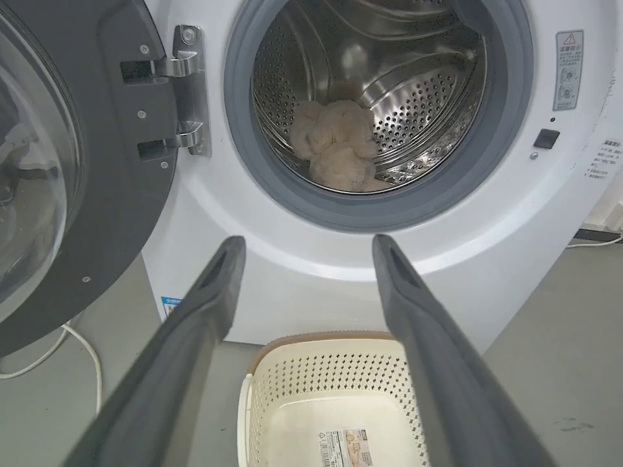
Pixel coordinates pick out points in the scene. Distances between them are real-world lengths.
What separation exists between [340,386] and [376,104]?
1.952ft

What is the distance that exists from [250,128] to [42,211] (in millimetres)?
220

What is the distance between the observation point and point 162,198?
35.7 cm

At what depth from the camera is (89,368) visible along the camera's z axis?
1.896ft

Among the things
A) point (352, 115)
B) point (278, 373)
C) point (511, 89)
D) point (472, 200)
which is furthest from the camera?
point (352, 115)

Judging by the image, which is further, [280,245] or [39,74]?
[280,245]

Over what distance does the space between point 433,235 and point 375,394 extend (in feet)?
1.054

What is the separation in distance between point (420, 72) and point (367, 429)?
710 millimetres

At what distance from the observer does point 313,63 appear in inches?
26.07

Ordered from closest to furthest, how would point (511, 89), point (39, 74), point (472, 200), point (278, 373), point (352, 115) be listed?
point (39, 74) → point (511, 89) → point (472, 200) → point (278, 373) → point (352, 115)

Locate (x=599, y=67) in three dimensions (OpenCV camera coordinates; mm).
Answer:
(296, -171, 302)

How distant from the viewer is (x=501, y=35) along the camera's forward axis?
29.7cm

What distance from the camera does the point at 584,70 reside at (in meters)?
0.311

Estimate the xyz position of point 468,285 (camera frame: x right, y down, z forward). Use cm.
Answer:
(23.9, 7.9, 48.0)

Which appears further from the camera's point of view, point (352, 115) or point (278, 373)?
point (352, 115)

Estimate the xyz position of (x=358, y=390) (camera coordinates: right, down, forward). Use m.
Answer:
(0.083, 0.284, 0.576)

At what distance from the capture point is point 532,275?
461 mm

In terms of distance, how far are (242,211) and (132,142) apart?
0.172 meters

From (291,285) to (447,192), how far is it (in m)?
0.267

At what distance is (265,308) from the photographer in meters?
0.542

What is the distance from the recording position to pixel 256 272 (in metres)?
0.492

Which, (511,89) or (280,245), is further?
(280,245)

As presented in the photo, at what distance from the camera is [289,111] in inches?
28.31
